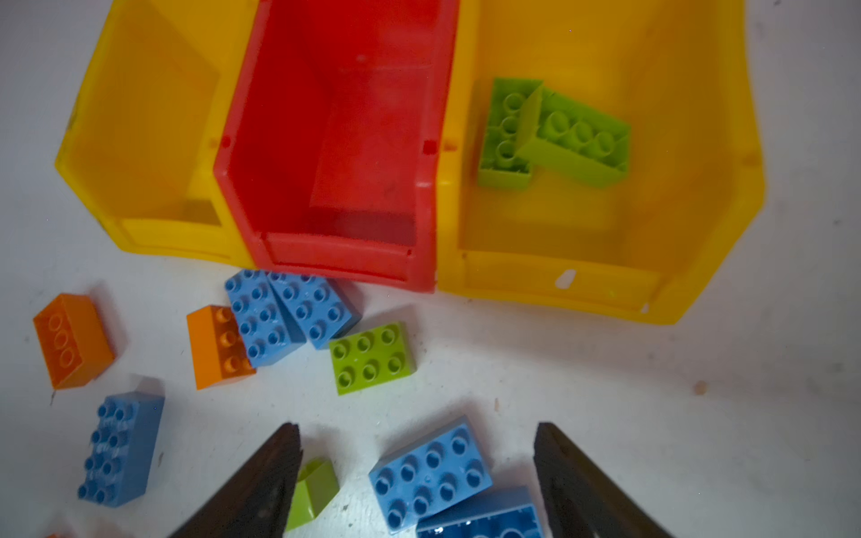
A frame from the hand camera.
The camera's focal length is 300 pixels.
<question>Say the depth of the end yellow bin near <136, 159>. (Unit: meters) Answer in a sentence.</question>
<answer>Seen from the camera, the end yellow bin near <136, 159> lies at a depth of 0.238m.</answer>
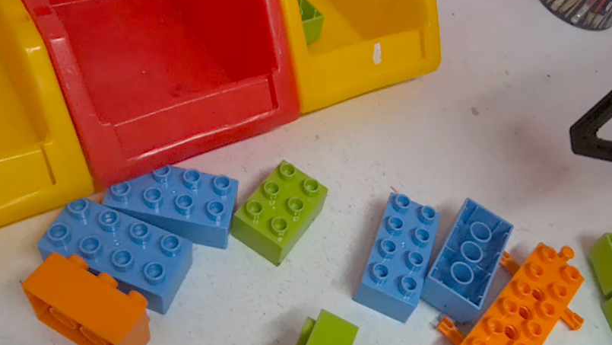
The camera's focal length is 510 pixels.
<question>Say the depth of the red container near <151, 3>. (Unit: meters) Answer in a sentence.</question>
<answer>Seen from the camera, the red container near <151, 3> lies at a depth of 0.370m.</answer>
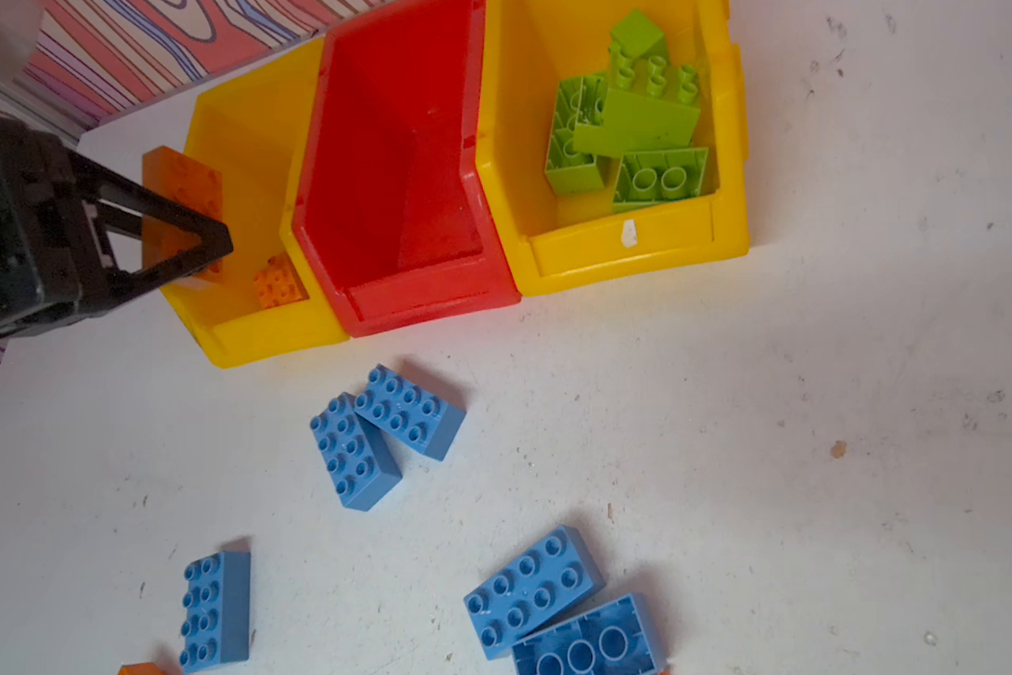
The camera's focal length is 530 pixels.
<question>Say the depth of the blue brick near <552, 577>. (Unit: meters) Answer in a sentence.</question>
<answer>Seen from the camera, the blue brick near <552, 577> lies at a depth of 0.254m.</answer>
